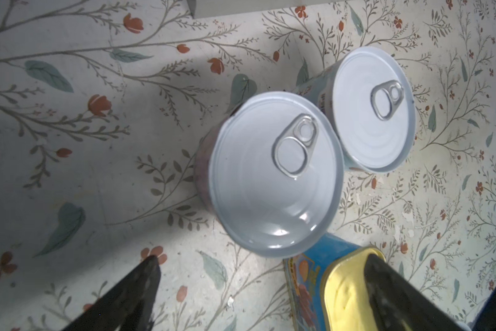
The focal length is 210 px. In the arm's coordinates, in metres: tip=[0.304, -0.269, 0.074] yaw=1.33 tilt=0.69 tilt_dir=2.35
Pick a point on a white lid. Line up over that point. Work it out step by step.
White lid: pixel (275, 211)
Where the gripper would land: (225, 232)
Gap right in the image: about 0.009 m
Gap up in the image: about 0.023 m
Image right, in the arm's axes = (cos(yaw), sin(yaw)) = (cos(1.33), sin(1.33)) = (0.238, 0.971)
Image up, in the arm's axes = (-sin(yaw), cos(yaw)) = (-0.971, 0.238)
Move = gap right * image right + gap up * image up = 0.009 * (0.238, 0.971) + 0.023 * (-0.971, 0.238) = (-0.020, 0.014) m
Goal = tip + move = (0.304, -0.269) + (-0.020, 0.014) = (0.284, -0.255) m
Distance to move = sqrt((-0.020)^2 + 0.014^2) = 0.024 m
Already lined up (within 0.02 m)? 0.024 >= 0.02, so no
